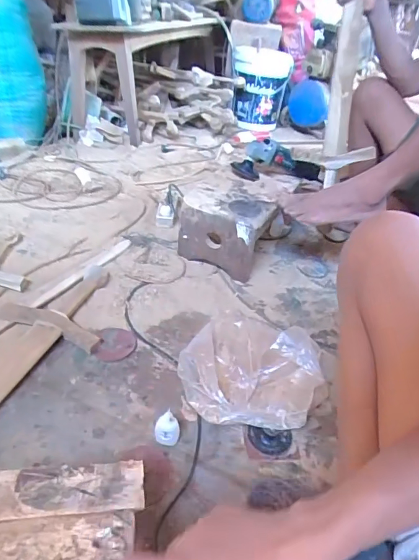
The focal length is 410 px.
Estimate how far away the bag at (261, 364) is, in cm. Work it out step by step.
Edges: (177, 373), (322, 374)
True span: about 29.5 cm
Span in pixels = sqrt((322 - 177)^2 + (374 - 373)^2) = 145 px
Depth = focal length * true span / span in pixels = 410 * 29.5 / 145 = 83.4 cm
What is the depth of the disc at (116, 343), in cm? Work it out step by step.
Edges: (91, 348), (136, 347)
True span: about 10.0 cm
Span in pixels = sqrt((136 - 91)^2 + (348 - 347)^2) = 45 px
Depth = focal length * true span / span in pixels = 410 * 10.0 / 45 = 91.1 cm
